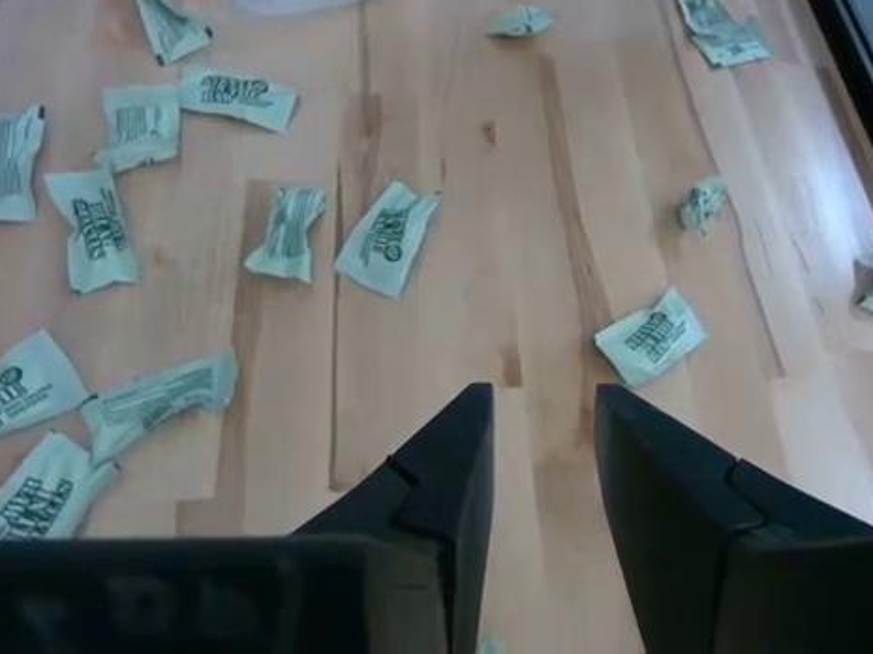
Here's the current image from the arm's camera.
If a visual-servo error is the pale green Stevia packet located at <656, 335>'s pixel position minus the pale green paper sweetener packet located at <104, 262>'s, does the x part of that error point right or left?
right
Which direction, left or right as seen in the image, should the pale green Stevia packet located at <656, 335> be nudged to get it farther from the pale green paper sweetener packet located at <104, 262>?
right
